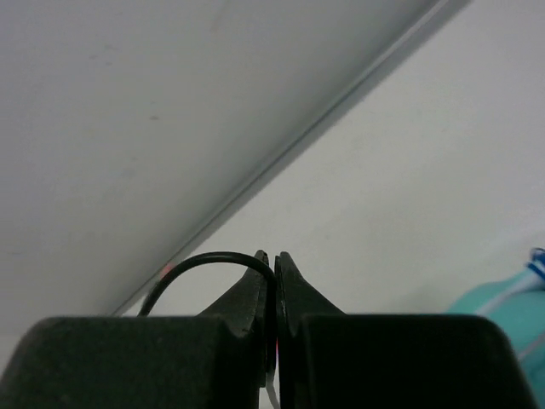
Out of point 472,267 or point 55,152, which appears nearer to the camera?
point 472,267

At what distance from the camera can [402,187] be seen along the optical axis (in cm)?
28.6

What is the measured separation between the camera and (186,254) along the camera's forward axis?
0.574 meters

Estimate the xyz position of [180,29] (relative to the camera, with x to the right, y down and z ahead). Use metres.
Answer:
(-0.098, -0.181, 0.339)

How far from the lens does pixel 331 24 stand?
354 millimetres

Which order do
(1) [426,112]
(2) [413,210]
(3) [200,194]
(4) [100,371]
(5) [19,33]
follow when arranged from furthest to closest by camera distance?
1. (3) [200,194]
2. (5) [19,33]
3. (1) [426,112]
4. (2) [413,210]
5. (4) [100,371]

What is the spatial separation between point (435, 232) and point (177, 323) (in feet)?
0.831

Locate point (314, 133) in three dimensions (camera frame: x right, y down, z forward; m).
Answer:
(0.048, -0.093, 0.425)

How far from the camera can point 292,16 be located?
0.344m

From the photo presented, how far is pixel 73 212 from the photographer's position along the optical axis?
52.1 cm

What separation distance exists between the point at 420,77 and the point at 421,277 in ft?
0.615

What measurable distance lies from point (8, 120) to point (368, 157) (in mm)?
412

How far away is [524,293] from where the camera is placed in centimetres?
15.0

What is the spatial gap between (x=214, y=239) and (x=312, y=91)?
0.247 metres

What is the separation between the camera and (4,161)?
431 millimetres

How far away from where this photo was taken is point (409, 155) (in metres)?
0.292

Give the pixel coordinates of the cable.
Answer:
[204,260]

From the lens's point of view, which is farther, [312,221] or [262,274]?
[312,221]
